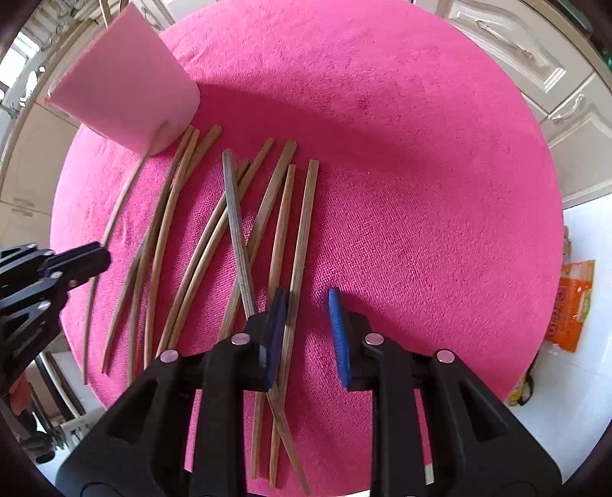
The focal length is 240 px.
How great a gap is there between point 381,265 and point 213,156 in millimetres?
127

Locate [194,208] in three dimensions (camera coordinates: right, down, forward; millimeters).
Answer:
(-74, -17, 141)

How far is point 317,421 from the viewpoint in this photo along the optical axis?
11.4 cm

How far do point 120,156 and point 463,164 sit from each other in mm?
280

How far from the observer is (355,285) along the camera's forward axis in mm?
124

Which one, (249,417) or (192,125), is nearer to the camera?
(249,417)

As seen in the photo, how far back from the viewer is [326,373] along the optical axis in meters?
0.119

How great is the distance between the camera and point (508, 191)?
0.118 m

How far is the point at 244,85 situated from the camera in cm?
15.0

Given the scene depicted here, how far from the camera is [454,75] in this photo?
0.434 ft

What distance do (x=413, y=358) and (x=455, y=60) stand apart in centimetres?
23.0

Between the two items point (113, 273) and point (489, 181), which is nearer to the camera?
point (489, 181)

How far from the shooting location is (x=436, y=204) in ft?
0.405

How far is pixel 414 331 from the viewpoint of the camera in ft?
0.381

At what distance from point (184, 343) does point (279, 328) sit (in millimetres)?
88

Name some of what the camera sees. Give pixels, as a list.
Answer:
- orange packet [572,302]

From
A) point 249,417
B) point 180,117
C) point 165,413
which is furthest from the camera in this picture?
point 180,117

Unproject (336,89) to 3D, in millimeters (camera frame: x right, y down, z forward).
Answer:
(20, -101, 140)
